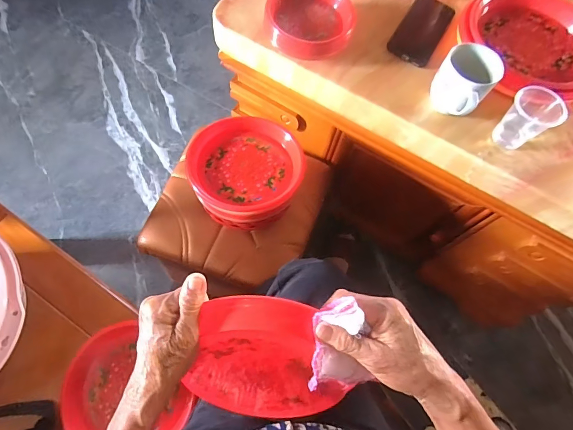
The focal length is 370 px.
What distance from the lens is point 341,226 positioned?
104.5 centimetres

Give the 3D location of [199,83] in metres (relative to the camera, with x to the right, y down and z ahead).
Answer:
(-0.320, -0.475, 1.330)

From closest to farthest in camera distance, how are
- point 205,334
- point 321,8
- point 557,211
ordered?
point 205,334 → point 557,211 → point 321,8

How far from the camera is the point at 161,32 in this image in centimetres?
141.1

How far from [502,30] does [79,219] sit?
43.87 inches

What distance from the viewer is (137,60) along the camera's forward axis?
134.3 centimetres

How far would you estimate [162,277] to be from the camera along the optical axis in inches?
39.97

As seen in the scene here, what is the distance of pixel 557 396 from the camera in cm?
99.0

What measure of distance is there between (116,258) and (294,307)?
33.83 inches

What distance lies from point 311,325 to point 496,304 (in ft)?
3.041

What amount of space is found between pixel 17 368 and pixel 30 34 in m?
1.365

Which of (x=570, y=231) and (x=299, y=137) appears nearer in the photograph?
(x=570, y=231)

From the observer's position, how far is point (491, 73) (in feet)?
1.814

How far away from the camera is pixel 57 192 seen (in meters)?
1.092

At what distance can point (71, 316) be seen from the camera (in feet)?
2.069

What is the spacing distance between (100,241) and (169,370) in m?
0.861

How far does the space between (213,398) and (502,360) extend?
3.206 feet

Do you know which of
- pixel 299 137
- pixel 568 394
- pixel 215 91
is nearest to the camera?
pixel 299 137

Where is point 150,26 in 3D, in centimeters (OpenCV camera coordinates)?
(-53.2, -73.1, 142.1)

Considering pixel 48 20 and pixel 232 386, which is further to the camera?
pixel 48 20

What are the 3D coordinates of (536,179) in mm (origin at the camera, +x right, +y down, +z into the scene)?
(370, -52, 574)

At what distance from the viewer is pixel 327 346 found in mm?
310

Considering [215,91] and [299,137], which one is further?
[215,91]
